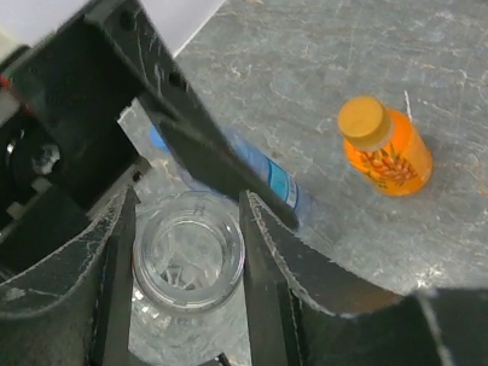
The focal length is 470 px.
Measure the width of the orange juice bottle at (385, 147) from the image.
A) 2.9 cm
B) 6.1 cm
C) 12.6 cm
B) 6.1 cm
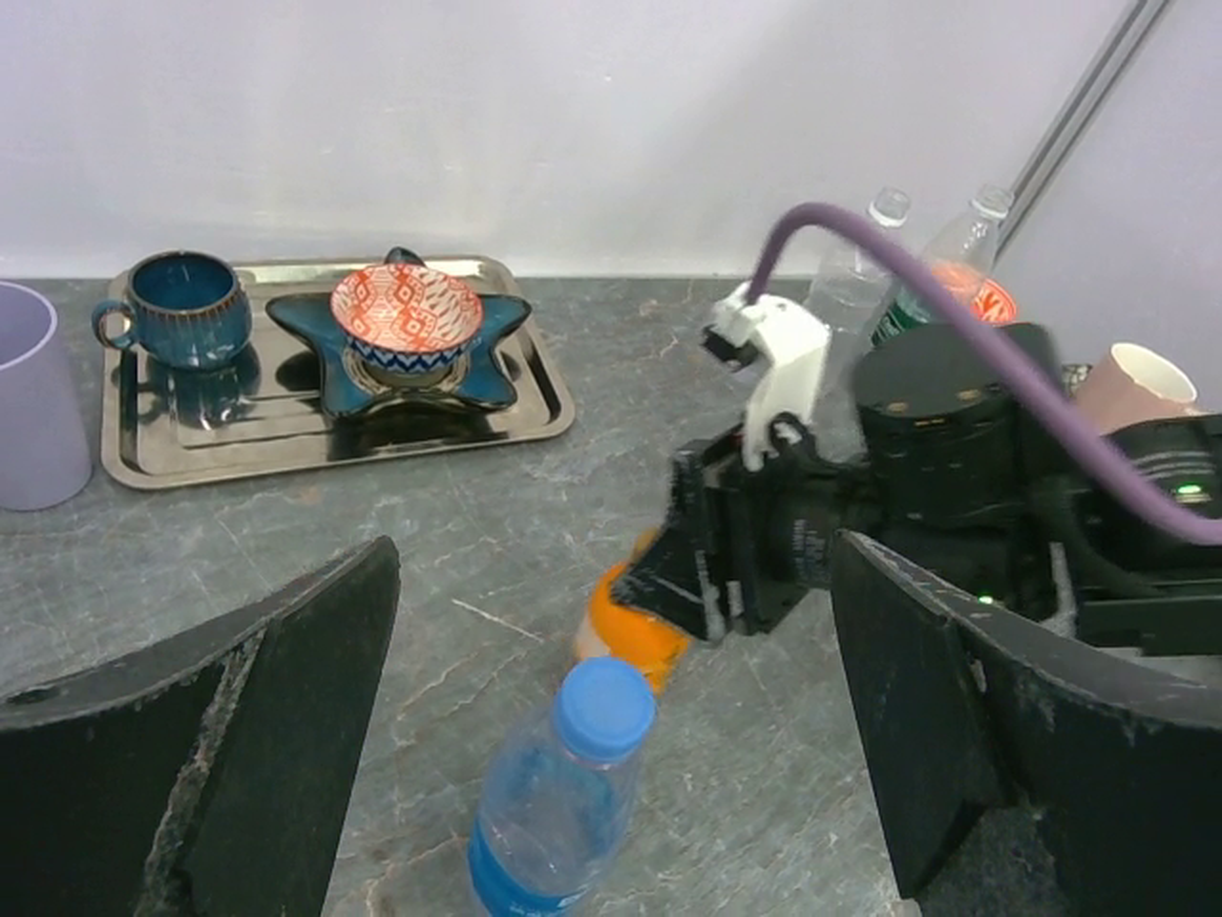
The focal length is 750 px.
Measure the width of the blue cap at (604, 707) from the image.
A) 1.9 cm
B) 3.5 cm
B) 3.5 cm
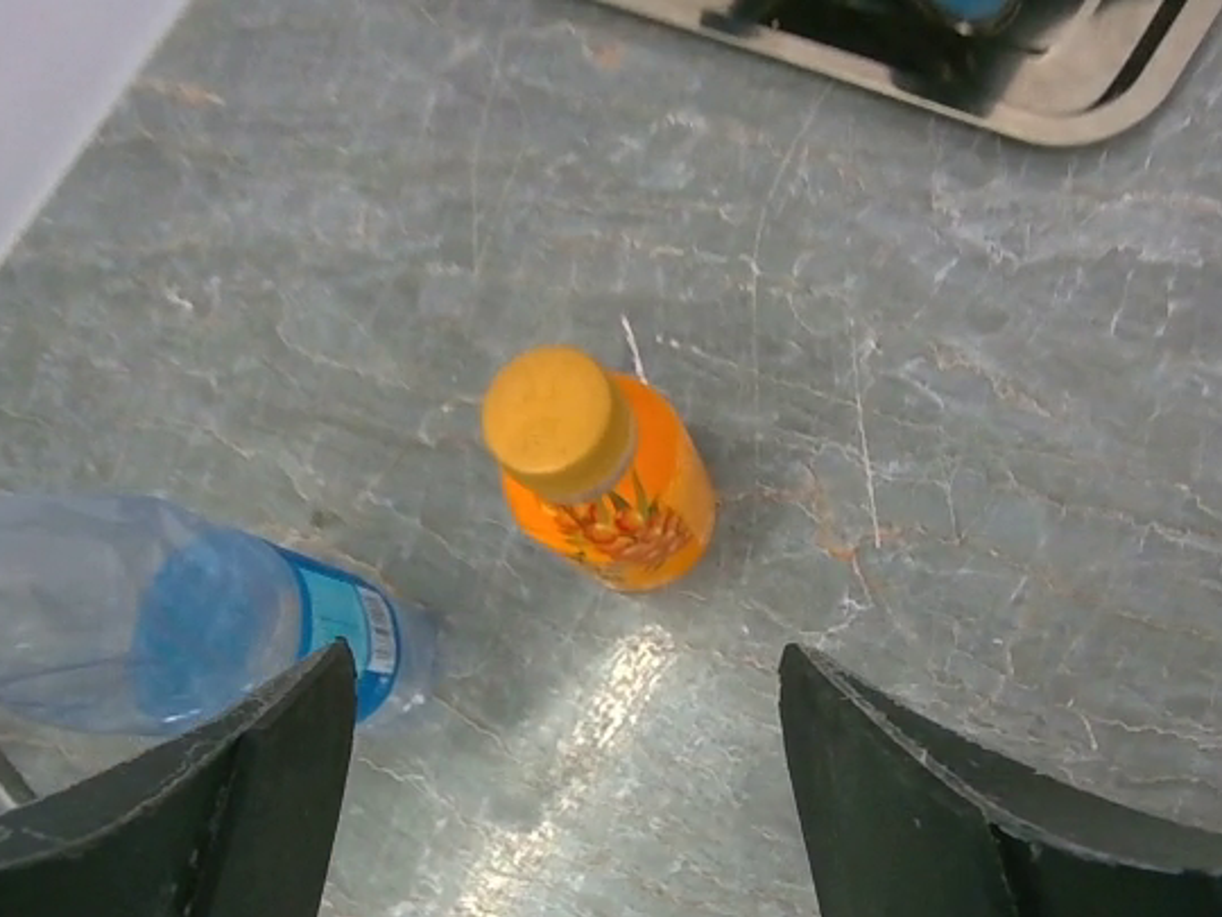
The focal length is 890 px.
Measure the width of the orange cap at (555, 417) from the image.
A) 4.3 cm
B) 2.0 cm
A) 4.3 cm
